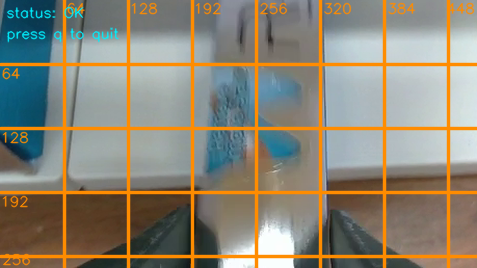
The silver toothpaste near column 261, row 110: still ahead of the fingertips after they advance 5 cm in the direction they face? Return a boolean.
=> false
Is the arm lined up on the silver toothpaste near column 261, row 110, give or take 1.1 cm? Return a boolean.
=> false
